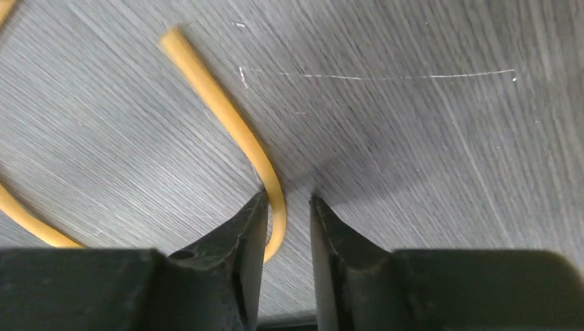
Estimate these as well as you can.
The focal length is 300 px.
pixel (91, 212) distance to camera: 169 mm.
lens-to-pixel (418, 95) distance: 112 mm.
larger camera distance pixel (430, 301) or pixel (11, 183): Pixel (11, 183).
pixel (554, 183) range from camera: 134 mm.
